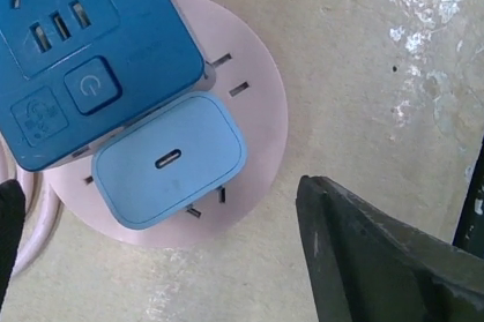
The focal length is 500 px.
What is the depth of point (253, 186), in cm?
20.2
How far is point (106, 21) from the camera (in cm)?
13.3
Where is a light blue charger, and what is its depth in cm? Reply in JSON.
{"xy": [175, 156], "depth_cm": 13.9}
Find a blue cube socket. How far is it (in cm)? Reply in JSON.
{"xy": [66, 27], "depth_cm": 13.4}
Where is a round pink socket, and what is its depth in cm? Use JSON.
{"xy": [250, 90], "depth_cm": 19.3}
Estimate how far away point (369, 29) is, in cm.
21.3
